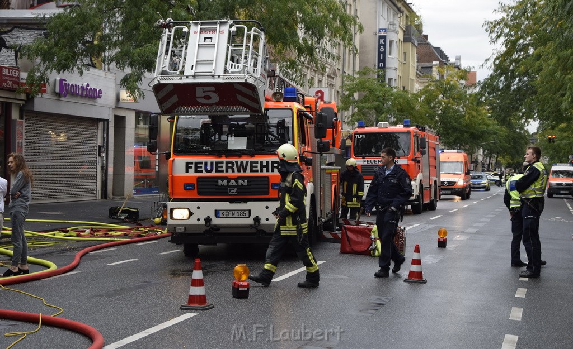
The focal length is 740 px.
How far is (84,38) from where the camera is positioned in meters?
18.7

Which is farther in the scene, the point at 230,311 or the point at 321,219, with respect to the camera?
the point at 321,219

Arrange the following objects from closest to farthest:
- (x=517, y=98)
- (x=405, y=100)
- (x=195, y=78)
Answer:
(x=195, y=78) < (x=517, y=98) < (x=405, y=100)

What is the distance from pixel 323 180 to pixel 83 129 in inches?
570

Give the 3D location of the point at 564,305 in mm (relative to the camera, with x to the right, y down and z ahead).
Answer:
(3117, 1472, 8250)

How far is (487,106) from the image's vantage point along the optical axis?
40.8m

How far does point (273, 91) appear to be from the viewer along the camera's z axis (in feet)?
40.8

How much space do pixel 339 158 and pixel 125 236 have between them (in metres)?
5.63

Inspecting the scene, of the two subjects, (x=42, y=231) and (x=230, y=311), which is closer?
(x=230, y=311)

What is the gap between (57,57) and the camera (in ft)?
60.3

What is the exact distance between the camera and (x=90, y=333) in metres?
6.14

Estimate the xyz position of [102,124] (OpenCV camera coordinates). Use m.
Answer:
(-6.68, -1.83, 26.77)

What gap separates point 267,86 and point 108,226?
6268 mm

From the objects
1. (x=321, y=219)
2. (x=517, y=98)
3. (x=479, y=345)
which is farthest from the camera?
(x=517, y=98)

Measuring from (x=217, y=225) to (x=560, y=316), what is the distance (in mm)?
5354

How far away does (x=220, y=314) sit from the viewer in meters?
7.28

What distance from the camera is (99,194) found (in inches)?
1059

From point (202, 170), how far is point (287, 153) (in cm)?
271

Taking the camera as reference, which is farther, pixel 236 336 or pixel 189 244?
pixel 189 244

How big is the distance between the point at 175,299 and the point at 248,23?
1142 cm

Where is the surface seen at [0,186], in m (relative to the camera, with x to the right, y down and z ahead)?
(-3.68, 0.15, 9.50)

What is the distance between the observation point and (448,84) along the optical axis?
57.6 meters

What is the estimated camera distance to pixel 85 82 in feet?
82.1
